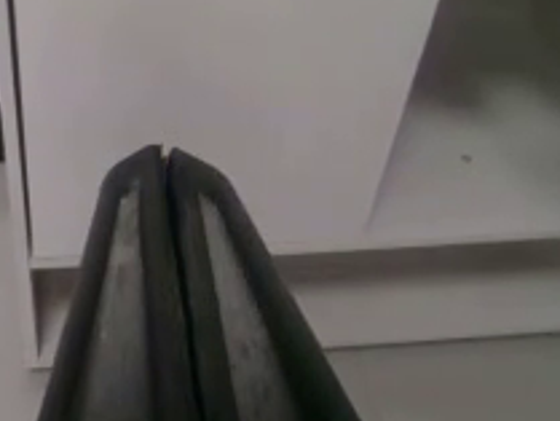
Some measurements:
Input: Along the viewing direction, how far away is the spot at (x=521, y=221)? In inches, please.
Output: 24.8 in.
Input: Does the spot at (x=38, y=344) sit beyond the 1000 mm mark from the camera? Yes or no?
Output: No.
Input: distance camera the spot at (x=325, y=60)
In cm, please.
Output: 47.5 cm.
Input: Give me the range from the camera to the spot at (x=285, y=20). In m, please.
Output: 0.449 m.
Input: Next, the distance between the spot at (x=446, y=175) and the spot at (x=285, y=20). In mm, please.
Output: 238 mm.
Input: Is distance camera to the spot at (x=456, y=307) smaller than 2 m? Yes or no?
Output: Yes.
